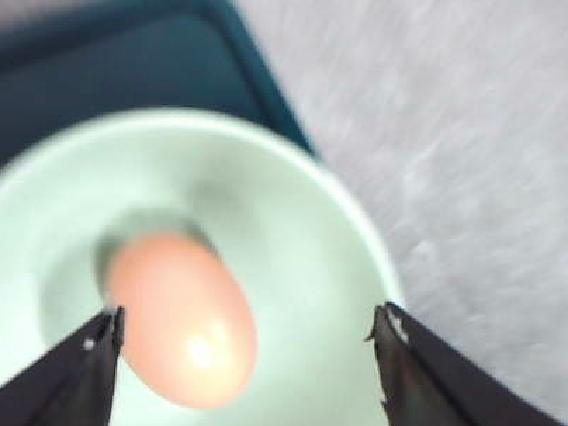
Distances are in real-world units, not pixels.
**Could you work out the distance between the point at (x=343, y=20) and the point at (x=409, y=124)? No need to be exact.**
Approximately 6 cm.

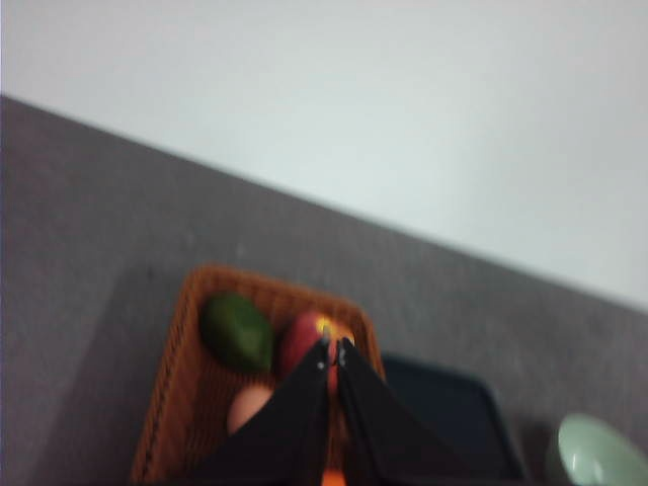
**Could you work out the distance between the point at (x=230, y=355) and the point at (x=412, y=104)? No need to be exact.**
Approximately 48 cm.

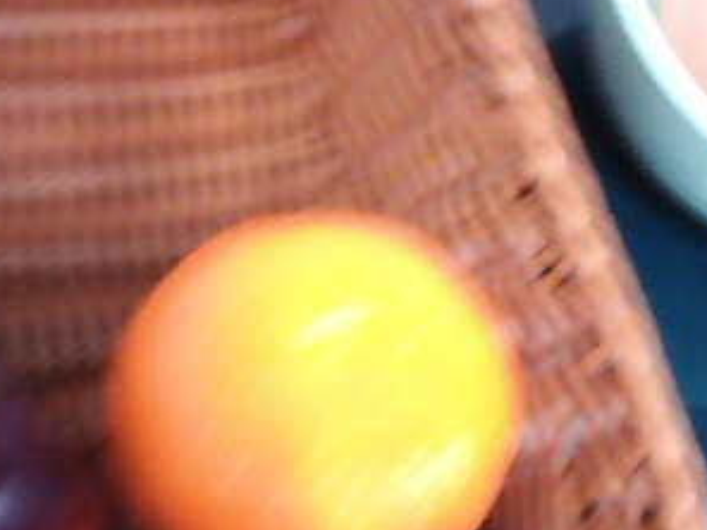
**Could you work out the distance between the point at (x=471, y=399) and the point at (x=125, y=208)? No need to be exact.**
Approximately 11 cm.

